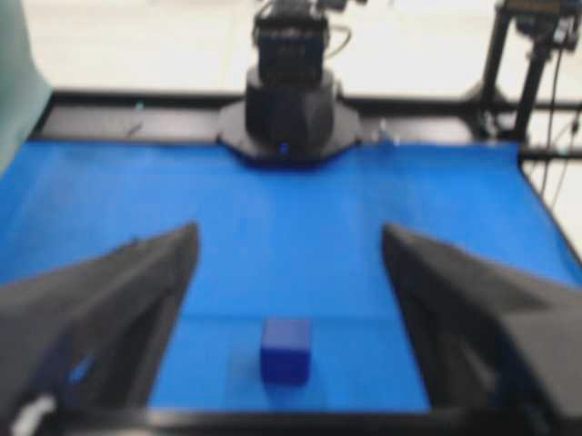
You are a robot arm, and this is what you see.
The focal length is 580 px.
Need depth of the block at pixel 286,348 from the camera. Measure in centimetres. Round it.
44 centimetres
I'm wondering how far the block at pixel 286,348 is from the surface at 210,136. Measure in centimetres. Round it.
42 centimetres
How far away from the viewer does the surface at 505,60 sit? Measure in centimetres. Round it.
110 centimetres
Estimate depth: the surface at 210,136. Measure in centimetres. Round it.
79 centimetres
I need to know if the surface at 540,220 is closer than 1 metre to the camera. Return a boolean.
true
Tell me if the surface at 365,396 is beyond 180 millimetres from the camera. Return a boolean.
true
